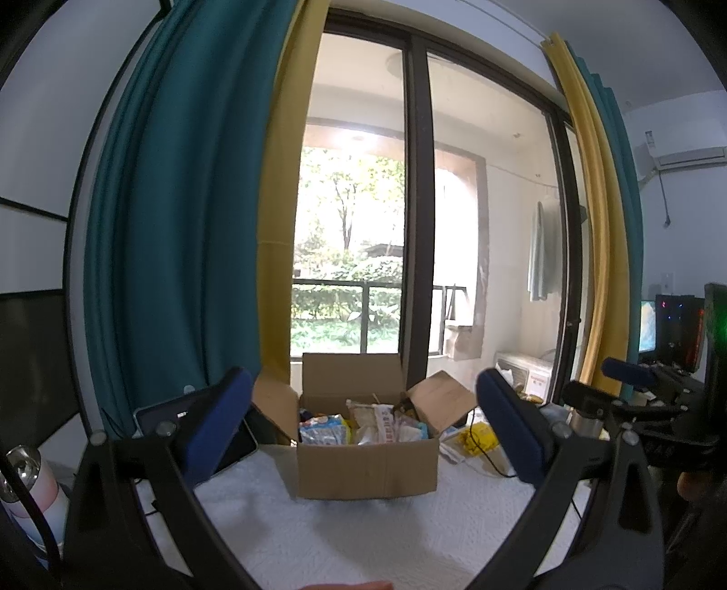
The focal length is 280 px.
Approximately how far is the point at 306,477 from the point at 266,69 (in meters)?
0.873

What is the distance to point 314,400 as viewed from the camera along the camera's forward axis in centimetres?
65.1

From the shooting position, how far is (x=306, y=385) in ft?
2.169

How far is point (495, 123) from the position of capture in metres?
0.824

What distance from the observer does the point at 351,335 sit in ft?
2.513

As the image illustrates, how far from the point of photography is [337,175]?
0.702m

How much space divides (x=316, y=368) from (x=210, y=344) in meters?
0.278

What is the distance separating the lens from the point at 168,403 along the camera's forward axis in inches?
16.26

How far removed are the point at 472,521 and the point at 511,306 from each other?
77.0cm

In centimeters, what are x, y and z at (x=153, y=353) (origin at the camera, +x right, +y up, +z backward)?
(-42.5, -12.0, -44.5)

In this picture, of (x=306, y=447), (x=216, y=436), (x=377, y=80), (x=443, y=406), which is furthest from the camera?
(x=377, y=80)

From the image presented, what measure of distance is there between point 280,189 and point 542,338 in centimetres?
113.9

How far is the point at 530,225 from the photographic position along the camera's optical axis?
0.920m

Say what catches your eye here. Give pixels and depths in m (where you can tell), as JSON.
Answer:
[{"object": "white textured cloth", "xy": [364, 536]}, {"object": "cardboard box", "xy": [367, 468], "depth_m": 0.427}]

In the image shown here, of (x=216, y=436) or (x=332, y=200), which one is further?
(x=332, y=200)

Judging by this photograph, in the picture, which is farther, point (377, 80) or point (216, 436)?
point (377, 80)

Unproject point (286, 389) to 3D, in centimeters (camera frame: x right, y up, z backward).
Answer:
(-17.2, -21.6, -59.7)

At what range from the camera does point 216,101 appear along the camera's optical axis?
0.446 m
